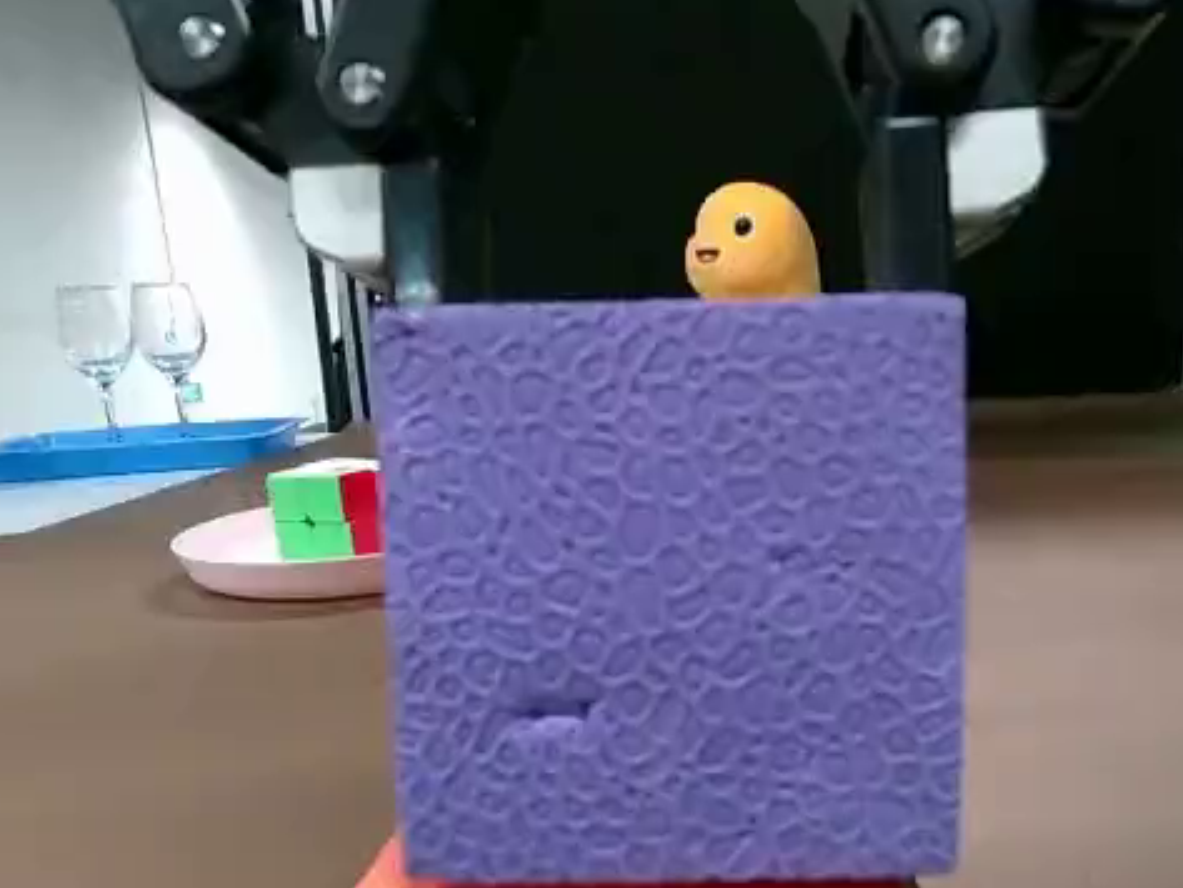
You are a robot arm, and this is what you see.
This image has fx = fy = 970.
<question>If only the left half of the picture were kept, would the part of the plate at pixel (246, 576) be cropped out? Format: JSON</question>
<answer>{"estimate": "no"}</answer>
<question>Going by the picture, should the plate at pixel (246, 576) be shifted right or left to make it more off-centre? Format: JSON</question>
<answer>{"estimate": "left"}</answer>
